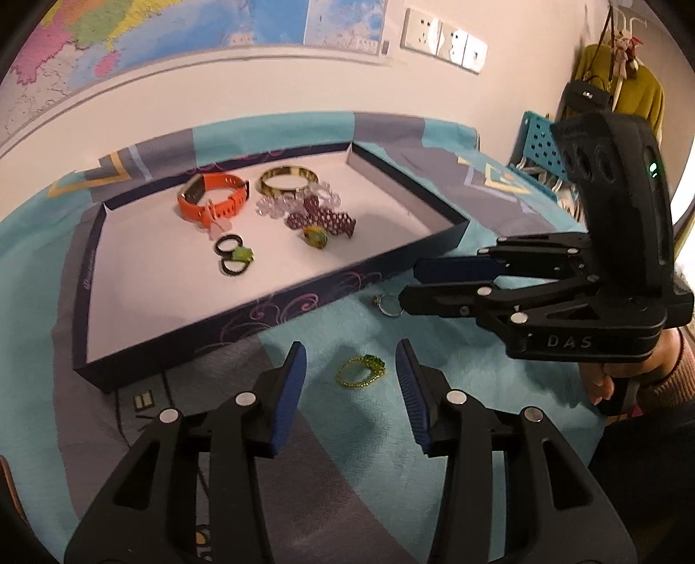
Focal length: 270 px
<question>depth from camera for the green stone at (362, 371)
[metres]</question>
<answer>0.141 metres.</answer>
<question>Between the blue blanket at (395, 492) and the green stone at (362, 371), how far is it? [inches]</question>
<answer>2.7 inches.</answer>
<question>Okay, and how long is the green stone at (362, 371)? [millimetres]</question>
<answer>28 millimetres.</answer>
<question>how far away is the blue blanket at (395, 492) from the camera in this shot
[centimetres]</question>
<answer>9.7 centimetres.</answer>
